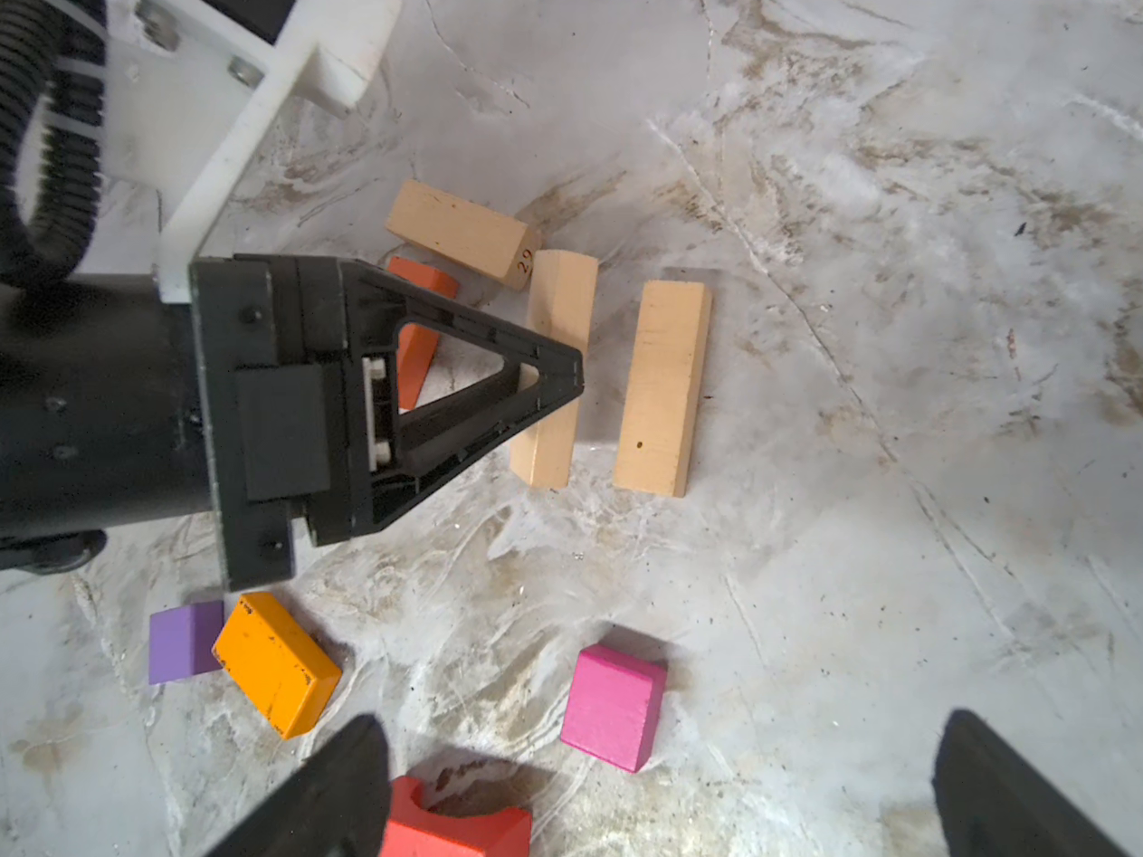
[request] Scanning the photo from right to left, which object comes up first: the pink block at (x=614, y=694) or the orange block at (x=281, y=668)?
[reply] the pink block
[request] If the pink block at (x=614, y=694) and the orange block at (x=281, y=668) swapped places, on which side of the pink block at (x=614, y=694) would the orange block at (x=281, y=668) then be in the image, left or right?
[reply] right
